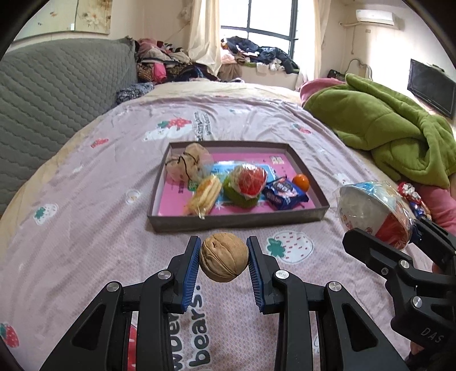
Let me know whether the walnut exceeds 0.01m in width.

yes

